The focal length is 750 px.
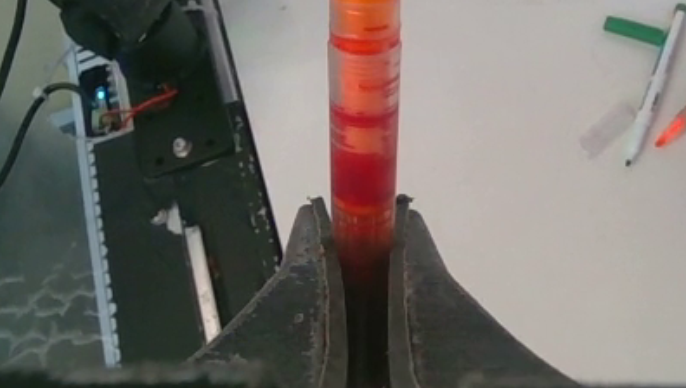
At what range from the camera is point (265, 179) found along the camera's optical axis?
1.777 ft

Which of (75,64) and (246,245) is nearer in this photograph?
(246,245)

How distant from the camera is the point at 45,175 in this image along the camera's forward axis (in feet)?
1.90

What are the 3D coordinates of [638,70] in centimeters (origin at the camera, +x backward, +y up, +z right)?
(-51.1, 8.7, 20.8)

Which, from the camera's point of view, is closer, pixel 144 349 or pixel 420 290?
pixel 420 290

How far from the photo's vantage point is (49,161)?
583mm

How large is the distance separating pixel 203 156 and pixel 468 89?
199 mm

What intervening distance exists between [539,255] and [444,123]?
0.12 m

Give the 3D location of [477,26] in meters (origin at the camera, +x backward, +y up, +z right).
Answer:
(-0.551, 0.126, 0.101)

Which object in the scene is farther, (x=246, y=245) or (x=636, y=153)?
(x=246, y=245)

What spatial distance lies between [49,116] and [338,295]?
554 mm

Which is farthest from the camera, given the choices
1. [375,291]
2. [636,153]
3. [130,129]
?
[130,129]

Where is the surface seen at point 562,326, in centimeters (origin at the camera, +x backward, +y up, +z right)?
(-46.1, -8.1, 13.5)

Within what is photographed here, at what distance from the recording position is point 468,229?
0.50m

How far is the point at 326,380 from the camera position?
7.1 centimetres

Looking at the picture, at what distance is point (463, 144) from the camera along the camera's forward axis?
0.52m

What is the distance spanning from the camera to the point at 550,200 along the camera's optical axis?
0.49m

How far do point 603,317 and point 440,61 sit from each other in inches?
8.42

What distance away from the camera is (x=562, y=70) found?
1.717ft

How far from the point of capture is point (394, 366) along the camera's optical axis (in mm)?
78

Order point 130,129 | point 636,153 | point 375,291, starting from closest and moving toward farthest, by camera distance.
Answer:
1. point 375,291
2. point 636,153
3. point 130,129

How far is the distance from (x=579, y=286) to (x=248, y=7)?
33.4 cm

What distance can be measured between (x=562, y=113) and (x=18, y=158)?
413 mm
